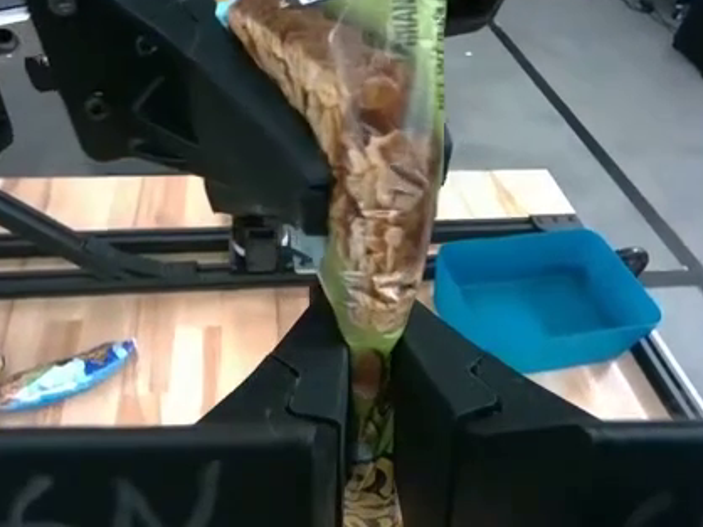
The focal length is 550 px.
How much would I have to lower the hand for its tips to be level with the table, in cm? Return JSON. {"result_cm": 35.9}
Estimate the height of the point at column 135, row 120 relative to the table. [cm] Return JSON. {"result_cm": 37.2}
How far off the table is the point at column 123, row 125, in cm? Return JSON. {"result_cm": 37.1}
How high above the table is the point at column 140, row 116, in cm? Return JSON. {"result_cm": 37.3}
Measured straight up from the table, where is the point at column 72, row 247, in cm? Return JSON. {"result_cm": 6.9}
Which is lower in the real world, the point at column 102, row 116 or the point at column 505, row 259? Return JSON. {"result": "point at column 505, row 259"}
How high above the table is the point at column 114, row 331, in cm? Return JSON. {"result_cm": 0.0}
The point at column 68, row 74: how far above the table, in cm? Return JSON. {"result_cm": 38.5}
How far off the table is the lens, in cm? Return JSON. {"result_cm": 44.7}
